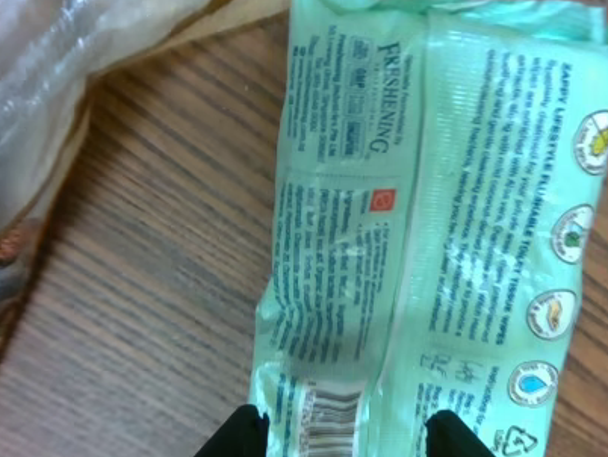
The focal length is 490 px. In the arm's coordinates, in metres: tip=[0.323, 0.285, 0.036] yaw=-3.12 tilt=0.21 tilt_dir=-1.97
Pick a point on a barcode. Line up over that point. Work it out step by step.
Barcode: pixel (328, 416)
Spot straight below the gripper: (352, 384)
Offset right in the picture ≈ -0.005 m
Offset up in the picture ≈ -0.009 m
Picture right, in the arm's axes = (cos(yaw), sin(yaw)) = (cos(-3.12), sin(-3.12)) = (-1.000, -0.022)
Picture up, in the arm's axes = (-sin(yaw), cos(yaw)) = (0.022, -1.000)
Move = offset right * picture right + offset up * picture up = -0.005 * (-1.000, -0.022) + (-0.009) * (0.022, -1.000) = (0.005, 0.009) m
Target = tip + move = (0.323, 0.285) + (0.005, 0.009) = (0.328, 0.294) m
Distance to move = sqrt(0.005^2 + 0.009^2) = 0.010 m
Lined up before the move (within 0.02 m)? 0.010 < 0.02, so yes
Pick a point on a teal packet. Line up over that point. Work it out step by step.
Teal packet: pixel (452, 103)
Spot straight below the gripper: (352, 384)
Offset right in the picture ≈ 0.017 m
Offset up in the picture ≈ 0.062 m
Picture right, in the arm's axes = (cos(yaw), sin(yaw)) = (cos(-3.12), sin(-3.12)) = (-1.000, -0.022)
Picture up, in the arm's axes = (-sin(yaw), cos(yaw)) = (0.022, -1.000)
Move = offset right * picture right + offset up * picture up = 0.017 * (-1.000, -0.022) + 0.062 * (0.022, -1.000) = (-0.016, -0.062) m
Target = tip + move = (0.323, 0.285) + (-0.016, -0.062) = (0.307, 0.223) m
Distance to move = sqrt((-0.016)^2 + (-0.062)^2) = 0.064 m
Lined up before the move (within 0.02 m)? 0.064 >= 0.02, so no
